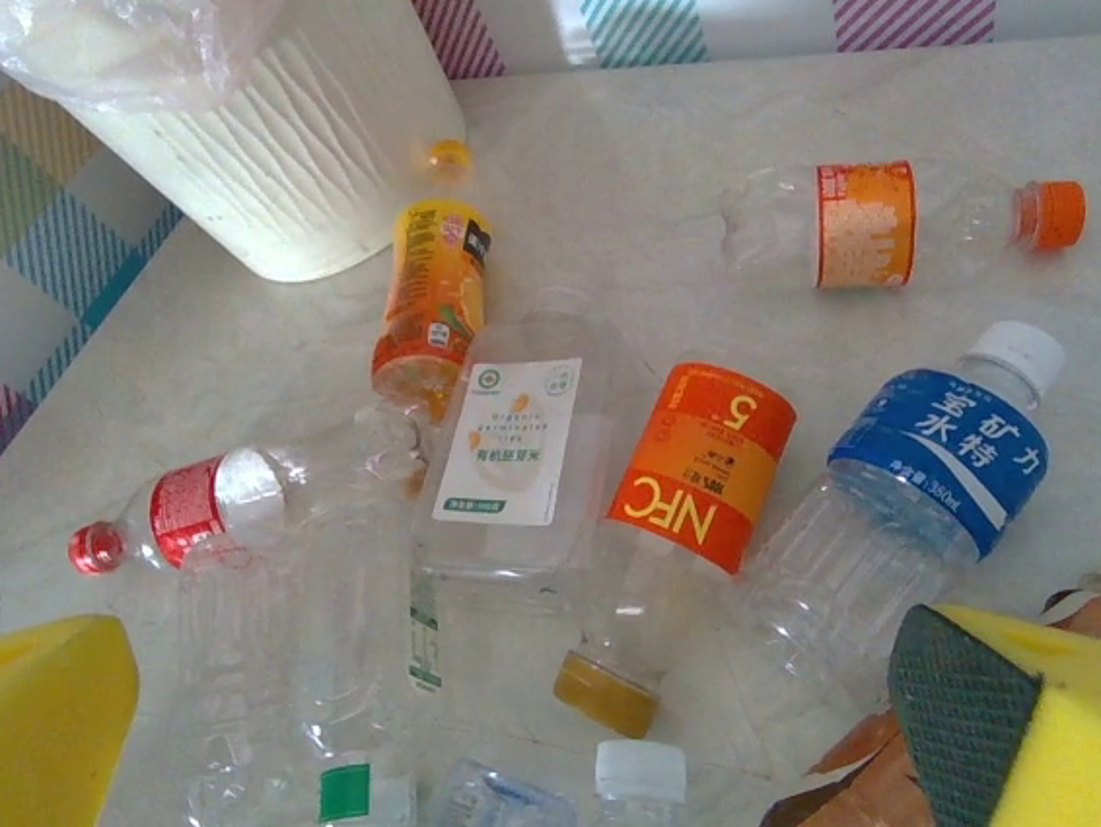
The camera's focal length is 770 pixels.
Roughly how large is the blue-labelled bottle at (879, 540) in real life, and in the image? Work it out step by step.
True size ≈ 16.3 cm
Edge pixels: (784, 663), (1042, 331)
Apparent size = √((1042 − 784)² + (663 − 331)²) = 420 px
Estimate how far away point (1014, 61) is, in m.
0.428
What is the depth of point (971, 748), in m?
0.078
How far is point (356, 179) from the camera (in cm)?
51.6
